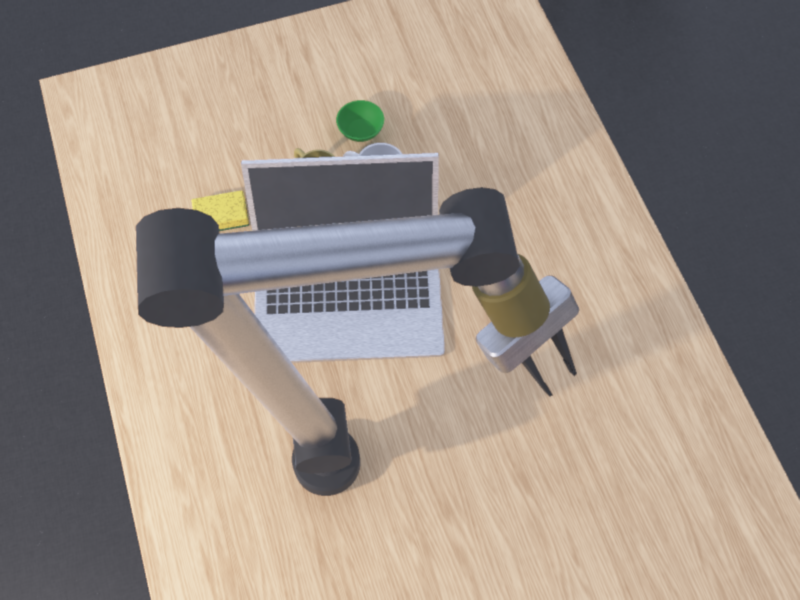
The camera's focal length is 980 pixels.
**Question:** Is the bowl at (360, 120) in excess of 10 feet from the lens? (yes/no)
**Answer:** no

**Question:** How far does the laptop at (356, 305) sit from the bowl at (360, 120), in feet? Number only.
**Answer:** 1.2

**Question:** Please report the distance between the lens and the spot at pixel (677, 92). Give it in feet. Number only.
**Answer:** 8.8

**Question:** Now find how far the spot at pixel (490, 96) is from the spot at pixel (677, 92). Give it in feet. Number only.
**Answer:** 3.5

**Question:** Based on this photo, what's the distance between the sponge at (224, 209) and the spot at pixel (313, 470), in feet? Number only.
**Answer:** 1.7

**Question:** Is the sponge at (224, 209) more distant from the camera than 2.4 feet? (yes/no)
**Answer:** yes

**Question:** The laptop at (356, 305): more than 4 feet from the lens or not? (yes/no)
**Answer:** yes

**Question:** From the camera, how far is the spot at pixel (490, 96), in feet? Number only.
**Answer:** 5.9

